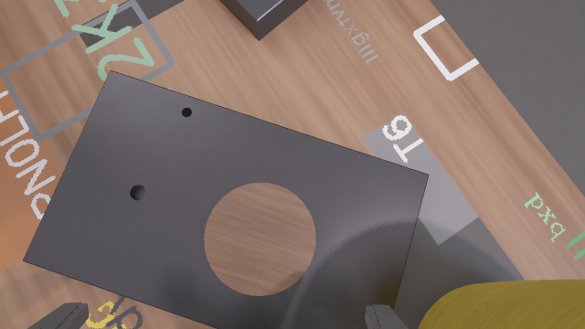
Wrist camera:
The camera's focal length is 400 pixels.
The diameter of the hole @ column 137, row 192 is 0.7 cm.
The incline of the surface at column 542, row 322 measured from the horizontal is 86 deg.
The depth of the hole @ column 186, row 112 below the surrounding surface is 0.7 cm.
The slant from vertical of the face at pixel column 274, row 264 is 90 deg.
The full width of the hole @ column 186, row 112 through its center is 0.4 cm.
